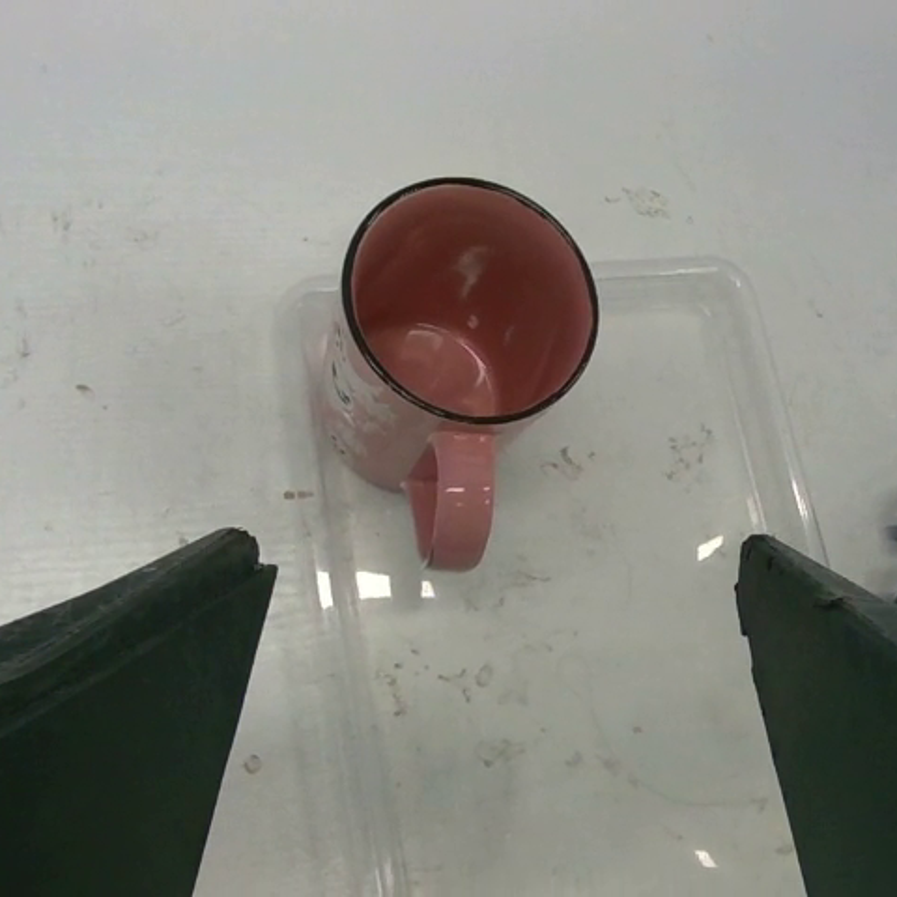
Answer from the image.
How far is the fingertip position from the pink mug located at column 468, row 307? Tell me briefly.
21.5 centimeters, roughly.

